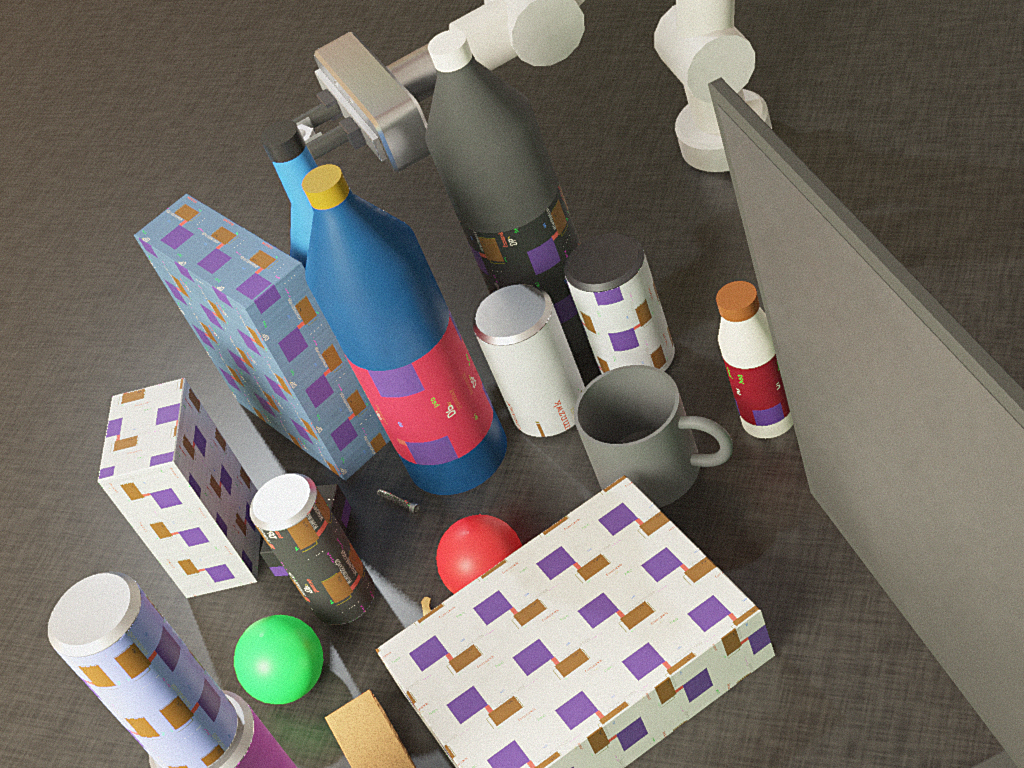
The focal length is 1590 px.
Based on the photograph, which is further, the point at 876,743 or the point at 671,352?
the point at 671,352

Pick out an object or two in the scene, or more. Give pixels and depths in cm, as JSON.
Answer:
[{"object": "box", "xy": [580, 643], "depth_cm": 110.4}, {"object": "bottle", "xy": [752, 362], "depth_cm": 119.1}]

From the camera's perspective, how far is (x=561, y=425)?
131.0cm

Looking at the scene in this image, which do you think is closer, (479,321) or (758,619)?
(758,619)

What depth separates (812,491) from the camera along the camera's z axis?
1.056 metres

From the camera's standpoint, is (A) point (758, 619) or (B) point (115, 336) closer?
(A) point (758, 619)

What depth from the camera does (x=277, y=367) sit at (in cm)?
125.8

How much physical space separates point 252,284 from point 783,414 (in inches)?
16.72

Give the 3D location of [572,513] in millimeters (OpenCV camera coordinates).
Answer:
(45, 97, 1184)

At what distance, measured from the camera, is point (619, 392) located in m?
1.257

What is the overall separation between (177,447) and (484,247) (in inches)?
11.59

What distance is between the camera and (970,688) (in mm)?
908

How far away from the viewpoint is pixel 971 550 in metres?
0.775

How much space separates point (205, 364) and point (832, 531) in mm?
641

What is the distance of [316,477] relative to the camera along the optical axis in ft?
4.495

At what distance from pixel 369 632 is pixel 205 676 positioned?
0.356m

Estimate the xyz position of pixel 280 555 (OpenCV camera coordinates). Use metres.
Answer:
(-0.173, 0.129, 1.189)

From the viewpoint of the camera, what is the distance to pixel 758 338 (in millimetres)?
1180
